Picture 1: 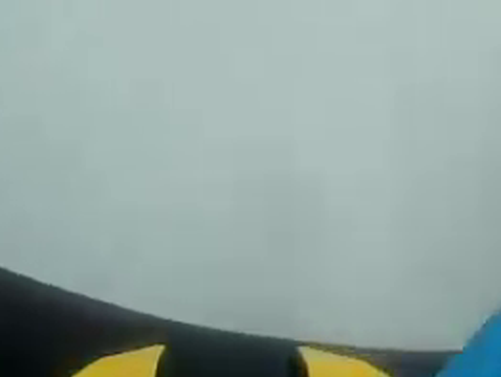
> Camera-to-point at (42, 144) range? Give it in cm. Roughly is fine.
41
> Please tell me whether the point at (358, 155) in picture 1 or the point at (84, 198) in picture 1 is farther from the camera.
point at (358, 155) in picture 1
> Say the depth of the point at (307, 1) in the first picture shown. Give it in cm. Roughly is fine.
52
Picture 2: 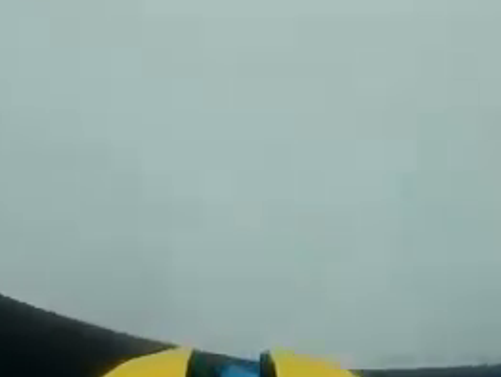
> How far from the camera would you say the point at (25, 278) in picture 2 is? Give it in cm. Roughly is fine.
27
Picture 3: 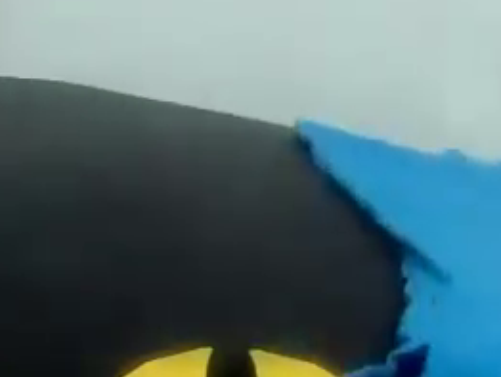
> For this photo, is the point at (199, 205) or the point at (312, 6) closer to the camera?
point at (199, 205)
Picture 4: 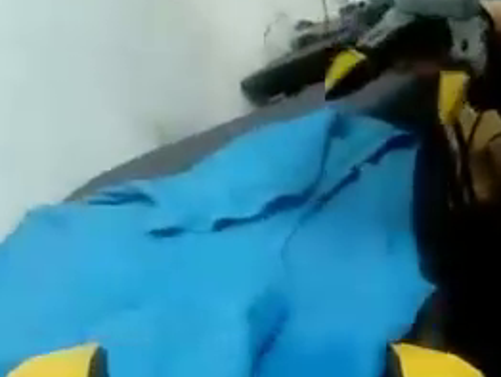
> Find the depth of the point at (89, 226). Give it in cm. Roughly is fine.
42
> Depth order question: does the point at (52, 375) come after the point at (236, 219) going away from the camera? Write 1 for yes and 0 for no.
0
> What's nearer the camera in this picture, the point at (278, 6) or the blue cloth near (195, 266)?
blue cloth near (195, 266)
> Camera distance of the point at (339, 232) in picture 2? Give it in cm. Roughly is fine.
31
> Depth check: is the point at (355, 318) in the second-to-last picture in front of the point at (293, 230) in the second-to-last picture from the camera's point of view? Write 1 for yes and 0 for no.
1
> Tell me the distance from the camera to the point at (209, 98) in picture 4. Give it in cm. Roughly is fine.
126
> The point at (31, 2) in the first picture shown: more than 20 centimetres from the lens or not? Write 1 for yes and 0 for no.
1
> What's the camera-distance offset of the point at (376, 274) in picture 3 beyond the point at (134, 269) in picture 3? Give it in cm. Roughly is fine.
4
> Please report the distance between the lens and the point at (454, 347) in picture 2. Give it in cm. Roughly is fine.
33
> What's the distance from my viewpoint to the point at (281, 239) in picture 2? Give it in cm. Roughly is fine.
30
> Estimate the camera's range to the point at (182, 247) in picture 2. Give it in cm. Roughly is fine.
29
